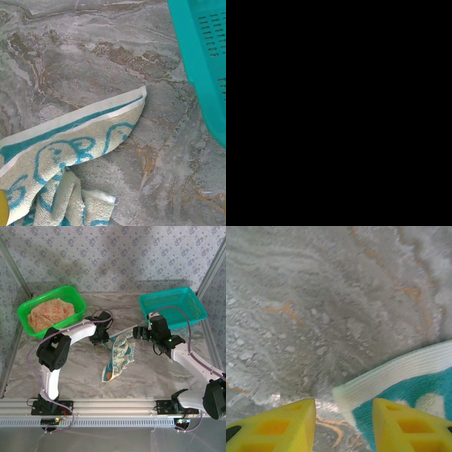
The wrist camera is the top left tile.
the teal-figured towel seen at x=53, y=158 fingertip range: 13.0 centimeters
